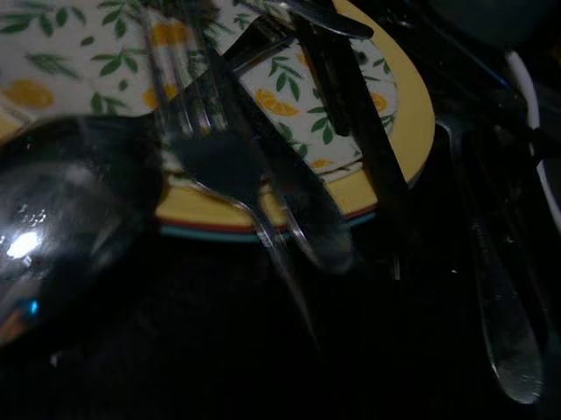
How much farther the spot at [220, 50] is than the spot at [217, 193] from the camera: 5.3 cm.
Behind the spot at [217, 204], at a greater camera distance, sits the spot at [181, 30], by 5.4 cm.
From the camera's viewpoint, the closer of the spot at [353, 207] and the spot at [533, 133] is the spot at [353, 207].
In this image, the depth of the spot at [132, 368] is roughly 11.3 cm.
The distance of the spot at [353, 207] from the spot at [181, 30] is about 10.9 cm.
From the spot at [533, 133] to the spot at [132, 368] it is 25.3 cm.
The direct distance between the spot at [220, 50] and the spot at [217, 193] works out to 8.4 cm.
